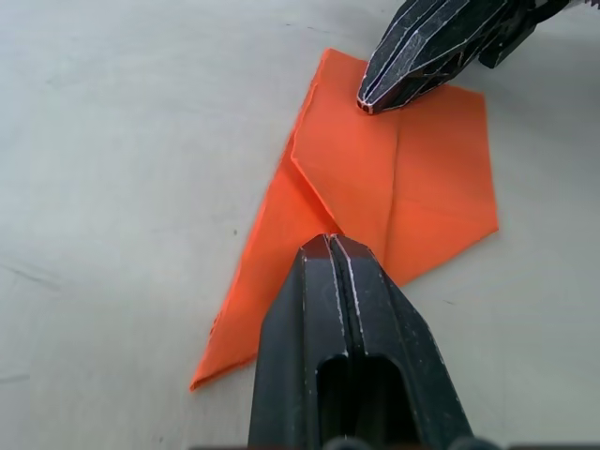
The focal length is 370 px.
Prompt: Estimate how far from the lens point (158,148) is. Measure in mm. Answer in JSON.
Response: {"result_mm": 133}

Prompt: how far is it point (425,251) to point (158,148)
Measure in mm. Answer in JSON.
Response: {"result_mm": 99}

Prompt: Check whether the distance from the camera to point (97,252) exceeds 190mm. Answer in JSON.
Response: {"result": false}

